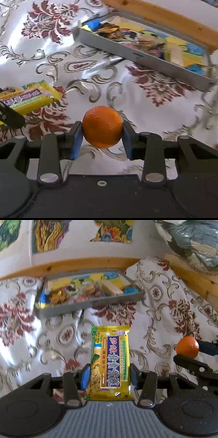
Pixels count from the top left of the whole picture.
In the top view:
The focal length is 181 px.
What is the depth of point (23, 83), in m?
0.338
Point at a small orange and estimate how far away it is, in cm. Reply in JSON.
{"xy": [102, 126], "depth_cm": 13.0}
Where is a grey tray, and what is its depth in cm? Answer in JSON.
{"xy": [138, 58], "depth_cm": 41.2}
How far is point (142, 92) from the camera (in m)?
0.359
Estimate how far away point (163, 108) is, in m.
0.332
